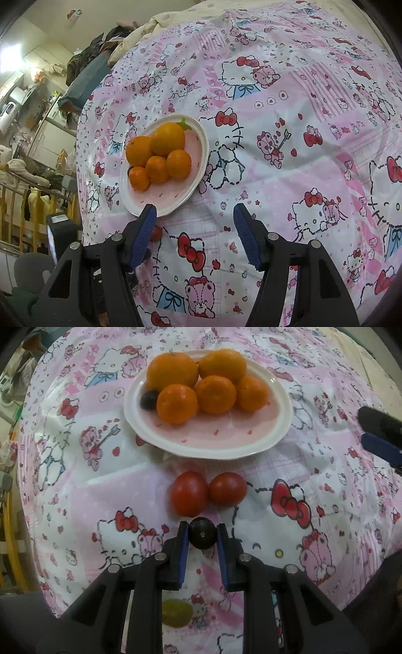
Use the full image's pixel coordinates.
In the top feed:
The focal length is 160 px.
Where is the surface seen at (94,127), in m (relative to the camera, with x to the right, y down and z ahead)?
(-0.341, -0.134, 0.439)

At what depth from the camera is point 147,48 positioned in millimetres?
505

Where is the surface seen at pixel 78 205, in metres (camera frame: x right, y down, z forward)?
(-1.127, 0.367, 1.159)

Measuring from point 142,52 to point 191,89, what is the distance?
1.483ft

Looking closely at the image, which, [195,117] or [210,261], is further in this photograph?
[195,117]

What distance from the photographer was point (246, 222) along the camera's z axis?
8.9 centimetres

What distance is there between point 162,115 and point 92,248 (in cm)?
29.5

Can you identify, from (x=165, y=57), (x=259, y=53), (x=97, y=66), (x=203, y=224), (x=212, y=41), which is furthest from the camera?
(x=97, y=66)

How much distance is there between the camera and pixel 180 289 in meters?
0.167

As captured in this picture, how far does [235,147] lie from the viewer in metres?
0.211

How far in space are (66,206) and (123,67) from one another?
1.951m

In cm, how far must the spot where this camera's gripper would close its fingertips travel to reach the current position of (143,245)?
6.0

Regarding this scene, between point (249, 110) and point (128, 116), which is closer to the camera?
point (249, 110)

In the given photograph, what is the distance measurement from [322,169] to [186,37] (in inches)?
24.49

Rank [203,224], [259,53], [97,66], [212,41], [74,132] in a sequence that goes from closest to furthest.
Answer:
[203,224] → [259,53] → [212,41] → [97,66] → [74,132]

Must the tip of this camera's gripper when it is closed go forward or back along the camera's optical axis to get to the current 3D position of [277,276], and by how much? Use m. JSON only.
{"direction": "back", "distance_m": 0.083}

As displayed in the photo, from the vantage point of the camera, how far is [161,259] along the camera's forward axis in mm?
206

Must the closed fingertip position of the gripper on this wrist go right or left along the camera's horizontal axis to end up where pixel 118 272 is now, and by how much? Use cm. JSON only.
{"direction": "left", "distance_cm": 3.3}

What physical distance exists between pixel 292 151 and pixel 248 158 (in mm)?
62

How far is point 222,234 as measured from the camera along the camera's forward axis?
7.08 inches

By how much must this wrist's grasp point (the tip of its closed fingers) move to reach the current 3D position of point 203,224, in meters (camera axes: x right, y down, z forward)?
(0.011, 0.040, 0.067)

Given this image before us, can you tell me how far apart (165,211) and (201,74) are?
309 millimetres

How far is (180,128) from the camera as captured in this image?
0.252 meters

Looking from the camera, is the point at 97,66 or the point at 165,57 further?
the point at 97,66

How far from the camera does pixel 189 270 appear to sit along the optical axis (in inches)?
6.99

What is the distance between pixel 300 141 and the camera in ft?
0.549

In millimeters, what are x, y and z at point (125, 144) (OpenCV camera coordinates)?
(-165, -54, 343)
